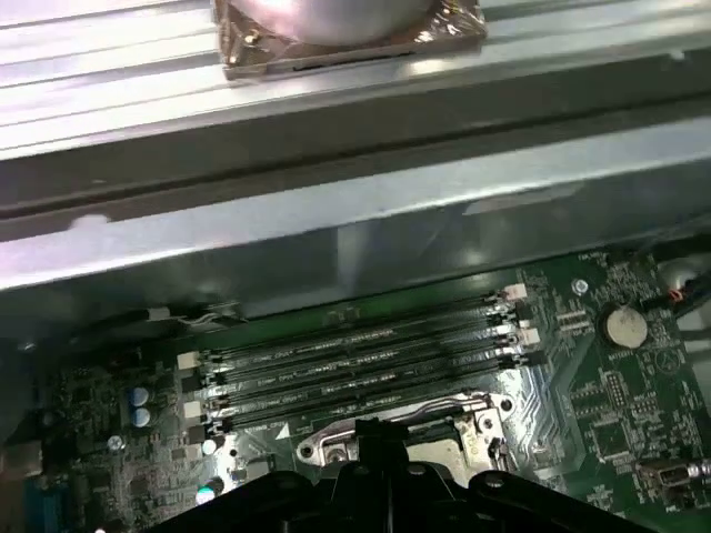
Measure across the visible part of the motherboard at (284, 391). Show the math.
True size: about 31.0 cm
Edge pixels: (51, 391), (699, 391)
Size in pixels = 699 - 51 = 648 px
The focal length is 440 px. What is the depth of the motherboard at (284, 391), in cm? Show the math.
Distance from the camera = focal length * true size / size in pixels = 440 * 31.0 / 648 = 21.0 cm
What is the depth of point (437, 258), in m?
0.17
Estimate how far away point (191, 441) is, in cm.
18.2
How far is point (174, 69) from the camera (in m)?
0.26
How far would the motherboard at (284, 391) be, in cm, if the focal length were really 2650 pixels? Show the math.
Distance from the camera = focal length * true size / size in pixels = 2650 * 31.0 / 648 = 126.8 cm
